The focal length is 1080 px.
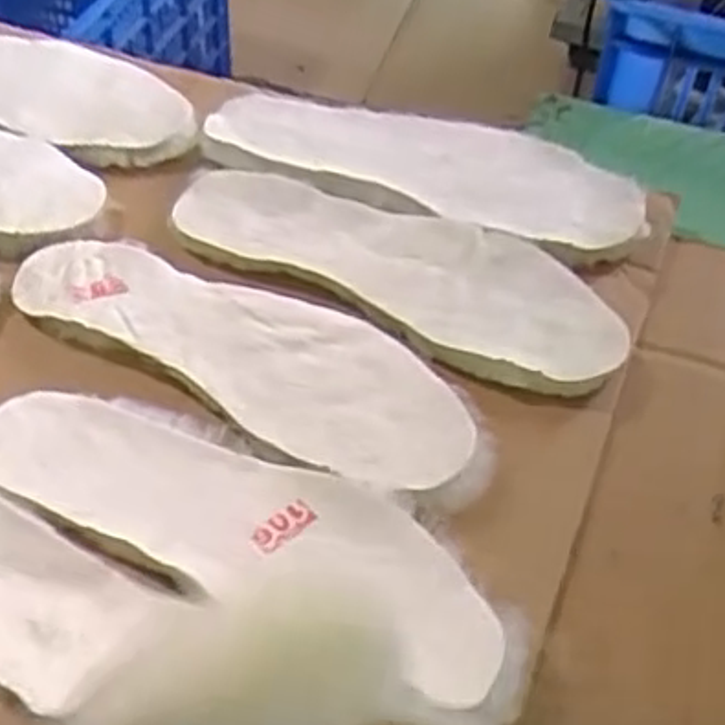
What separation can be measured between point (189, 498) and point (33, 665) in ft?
0.352

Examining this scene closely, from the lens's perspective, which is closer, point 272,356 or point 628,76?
point 272,356

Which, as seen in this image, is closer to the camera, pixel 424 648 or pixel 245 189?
pixel 424 648

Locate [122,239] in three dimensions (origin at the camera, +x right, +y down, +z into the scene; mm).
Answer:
(-140, -71, 633)

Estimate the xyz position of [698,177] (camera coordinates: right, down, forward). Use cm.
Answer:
(24.5, -13.5, 80.0)

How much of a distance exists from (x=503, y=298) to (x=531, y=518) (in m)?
0.144

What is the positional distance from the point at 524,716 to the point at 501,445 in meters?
0.140

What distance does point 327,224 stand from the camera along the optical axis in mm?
654

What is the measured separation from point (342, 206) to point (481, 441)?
19.3 cm

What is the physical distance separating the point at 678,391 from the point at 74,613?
0.348 meters

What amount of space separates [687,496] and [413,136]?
294 mm

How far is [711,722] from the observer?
0.480 metres

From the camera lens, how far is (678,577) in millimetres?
532

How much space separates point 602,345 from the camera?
0.592m

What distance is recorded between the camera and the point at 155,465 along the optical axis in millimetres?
530

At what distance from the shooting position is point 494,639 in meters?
0.463

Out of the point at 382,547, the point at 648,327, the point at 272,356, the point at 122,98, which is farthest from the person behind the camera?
the point at 122,98

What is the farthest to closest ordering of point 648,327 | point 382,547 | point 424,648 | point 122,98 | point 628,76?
1. point 628,76
2. point 122,98
3. point 648,327
4. point 382,547
5. point 424,648

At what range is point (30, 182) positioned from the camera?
0.667 m

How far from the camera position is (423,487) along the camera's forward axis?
1.708ft

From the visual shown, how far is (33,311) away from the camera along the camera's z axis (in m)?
0.609

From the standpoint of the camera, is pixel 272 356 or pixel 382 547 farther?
pixel 272 356

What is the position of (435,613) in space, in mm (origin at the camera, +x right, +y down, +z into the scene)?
(32, 111, 473)
